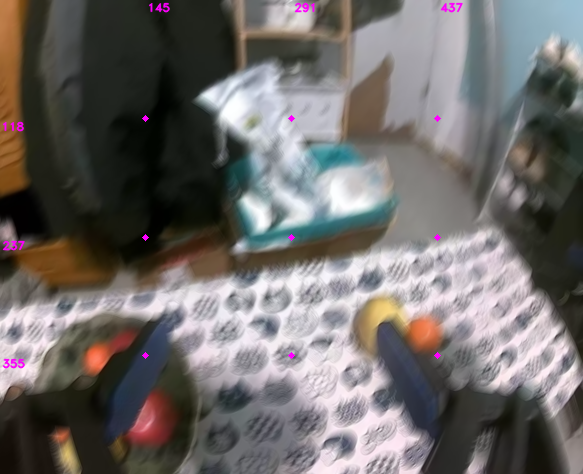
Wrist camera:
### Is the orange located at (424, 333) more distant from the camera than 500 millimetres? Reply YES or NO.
NO

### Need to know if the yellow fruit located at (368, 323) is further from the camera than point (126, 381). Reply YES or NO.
YES

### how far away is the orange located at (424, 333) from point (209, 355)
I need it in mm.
274

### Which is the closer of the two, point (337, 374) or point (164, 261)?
point (337, 374)

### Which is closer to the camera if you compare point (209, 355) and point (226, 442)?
point (226, 442)

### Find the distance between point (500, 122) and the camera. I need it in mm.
1119

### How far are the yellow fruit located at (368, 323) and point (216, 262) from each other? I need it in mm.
519

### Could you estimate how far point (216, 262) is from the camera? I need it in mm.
750

